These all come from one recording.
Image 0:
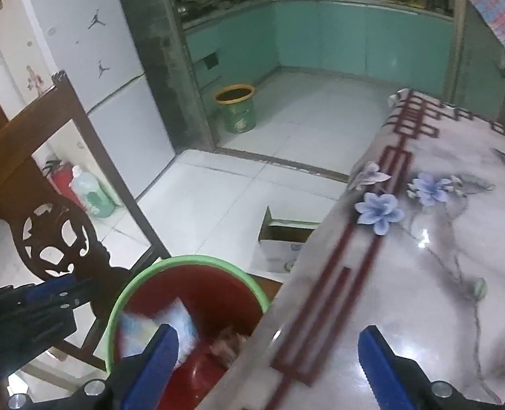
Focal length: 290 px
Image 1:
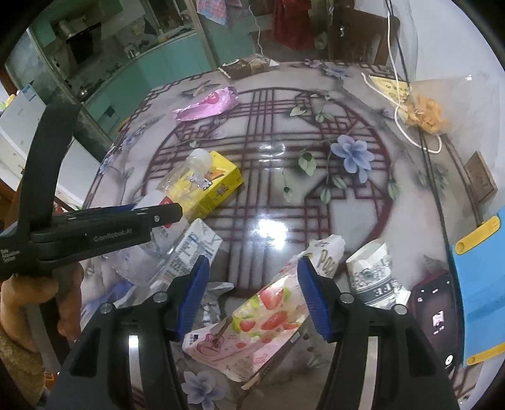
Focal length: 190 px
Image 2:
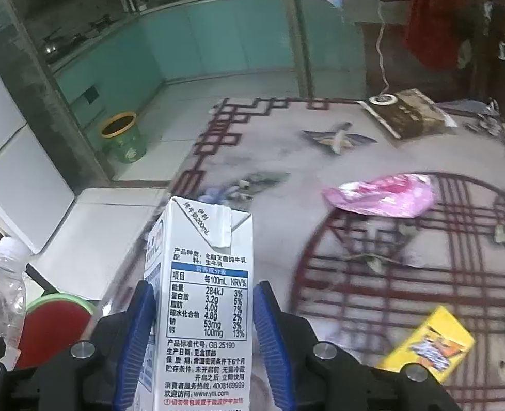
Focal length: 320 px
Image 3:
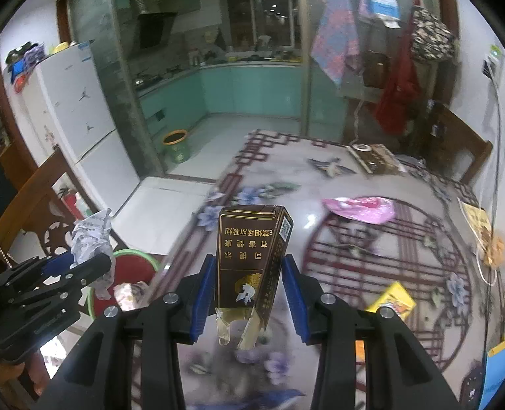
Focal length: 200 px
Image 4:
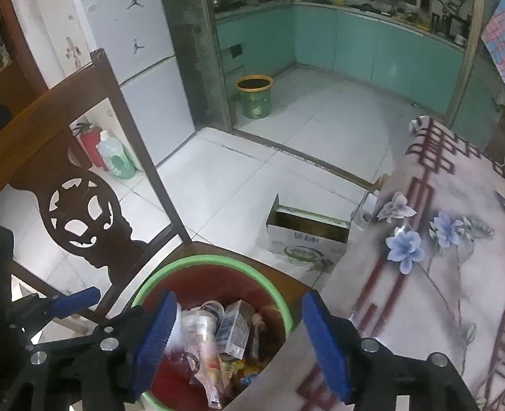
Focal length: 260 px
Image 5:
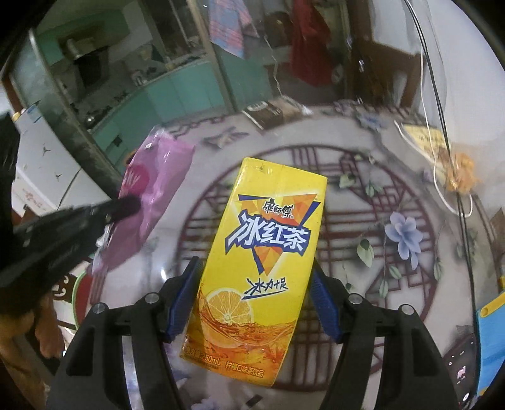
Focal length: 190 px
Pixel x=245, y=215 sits 0.108 metres from the camera.
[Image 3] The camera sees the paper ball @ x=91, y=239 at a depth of 0.140 metres.
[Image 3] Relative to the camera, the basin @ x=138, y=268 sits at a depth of 0.481 metres.
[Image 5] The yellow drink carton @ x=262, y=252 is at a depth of 0.100 metres.
